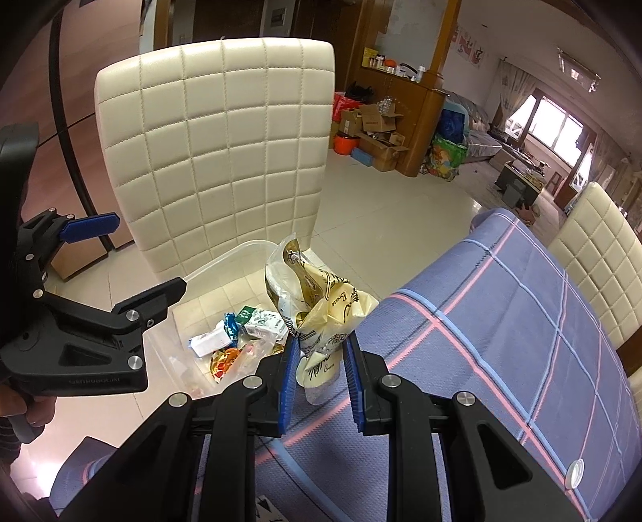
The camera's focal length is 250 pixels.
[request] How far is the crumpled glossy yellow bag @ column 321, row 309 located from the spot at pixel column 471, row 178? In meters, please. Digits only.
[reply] 3.179
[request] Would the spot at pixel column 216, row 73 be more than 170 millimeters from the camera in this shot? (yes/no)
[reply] Yes
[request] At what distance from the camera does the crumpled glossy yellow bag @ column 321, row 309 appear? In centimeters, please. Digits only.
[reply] 10.5
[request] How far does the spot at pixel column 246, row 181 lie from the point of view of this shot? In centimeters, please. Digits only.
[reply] 39.6
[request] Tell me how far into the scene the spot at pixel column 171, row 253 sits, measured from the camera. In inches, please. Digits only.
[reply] 15.2
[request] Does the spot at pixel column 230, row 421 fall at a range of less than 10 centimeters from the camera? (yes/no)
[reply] Yes
